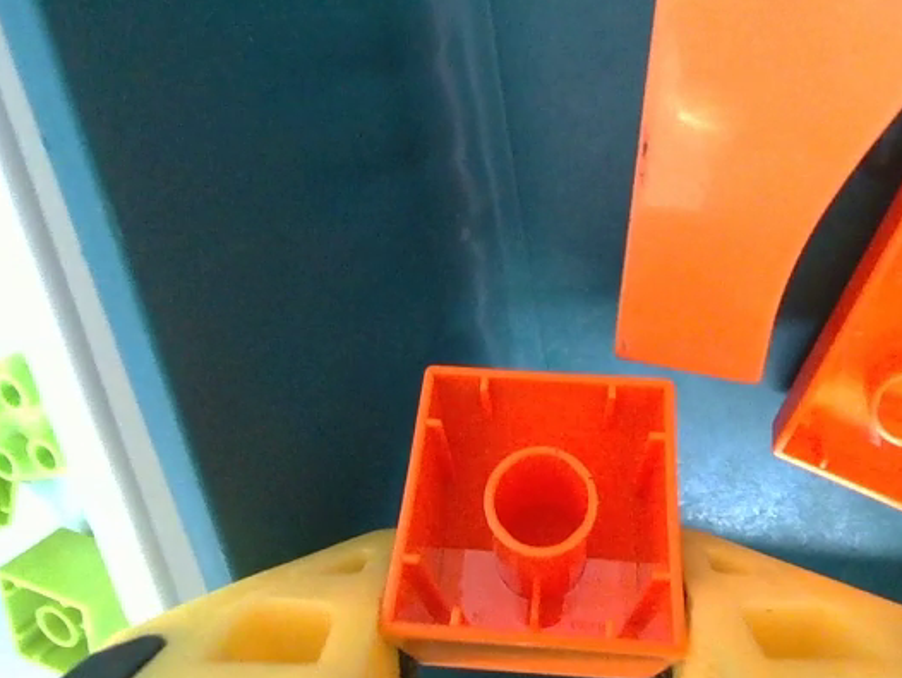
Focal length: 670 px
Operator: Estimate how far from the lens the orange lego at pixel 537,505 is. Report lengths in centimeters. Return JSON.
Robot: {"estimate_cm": 8.9}
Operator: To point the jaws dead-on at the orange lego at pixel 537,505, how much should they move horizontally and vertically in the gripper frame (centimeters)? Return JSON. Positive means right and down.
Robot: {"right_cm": -0.1, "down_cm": -1.1}
